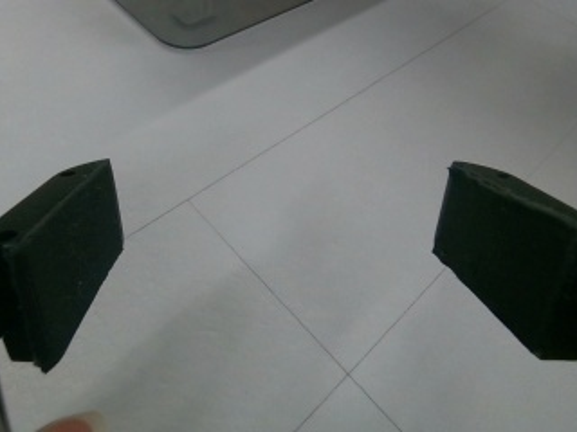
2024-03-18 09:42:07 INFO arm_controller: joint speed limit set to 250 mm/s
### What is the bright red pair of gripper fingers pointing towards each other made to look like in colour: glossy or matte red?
Neither; they're black.

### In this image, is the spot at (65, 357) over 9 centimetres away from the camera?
Yep.

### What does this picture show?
It shows a robot gripper's view of a mostly bare, light-coloured surface with thin crossing lines, and a grey, rounded-corner object partly visible at the top edge.

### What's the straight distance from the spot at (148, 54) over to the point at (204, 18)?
It comes to 4.5 centimetres.

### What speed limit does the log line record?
The log line records a speed limit of 250 mm/s.

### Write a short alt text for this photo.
Two dark gripper fingers held open over a pale surface marked with thin lines.

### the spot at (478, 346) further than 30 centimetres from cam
Nope.

